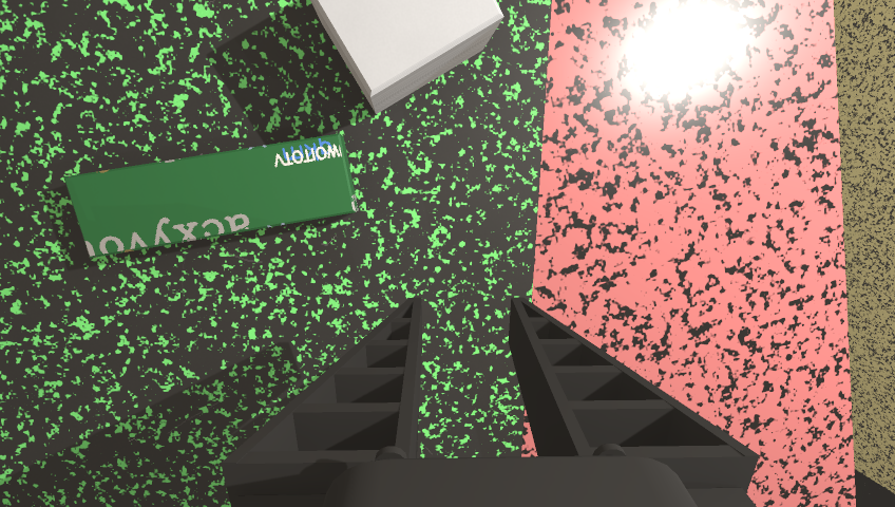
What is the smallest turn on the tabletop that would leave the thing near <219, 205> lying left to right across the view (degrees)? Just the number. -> 9
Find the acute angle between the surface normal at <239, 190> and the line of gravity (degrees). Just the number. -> 0
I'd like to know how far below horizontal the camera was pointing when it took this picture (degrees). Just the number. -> 79
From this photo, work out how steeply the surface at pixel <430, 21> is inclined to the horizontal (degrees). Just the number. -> 0
